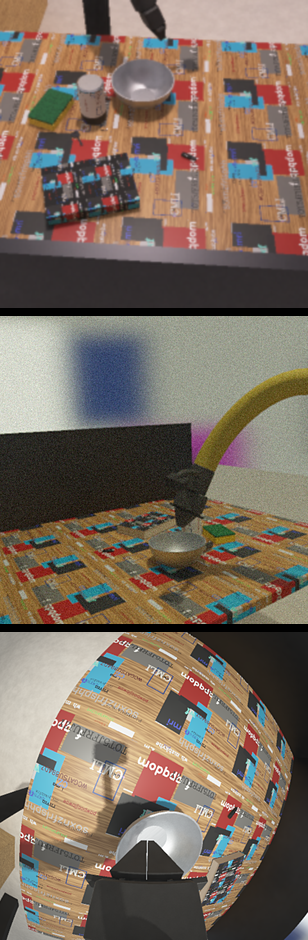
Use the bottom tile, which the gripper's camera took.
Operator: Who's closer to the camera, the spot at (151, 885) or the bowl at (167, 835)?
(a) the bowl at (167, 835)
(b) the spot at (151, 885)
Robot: b
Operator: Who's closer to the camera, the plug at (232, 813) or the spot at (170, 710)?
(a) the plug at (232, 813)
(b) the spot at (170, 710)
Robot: b
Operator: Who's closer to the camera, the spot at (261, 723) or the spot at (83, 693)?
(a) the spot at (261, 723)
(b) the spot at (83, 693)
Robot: b
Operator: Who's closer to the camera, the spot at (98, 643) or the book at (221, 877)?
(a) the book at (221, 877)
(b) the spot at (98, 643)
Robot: a
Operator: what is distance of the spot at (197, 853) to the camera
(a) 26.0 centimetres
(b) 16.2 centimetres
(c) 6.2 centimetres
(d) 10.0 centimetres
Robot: a
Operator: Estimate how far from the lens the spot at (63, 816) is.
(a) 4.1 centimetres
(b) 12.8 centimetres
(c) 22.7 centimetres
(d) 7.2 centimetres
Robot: c
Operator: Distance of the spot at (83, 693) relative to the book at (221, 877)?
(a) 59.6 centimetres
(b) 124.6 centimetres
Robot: a
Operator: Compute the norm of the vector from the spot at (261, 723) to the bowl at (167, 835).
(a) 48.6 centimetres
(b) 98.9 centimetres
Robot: a
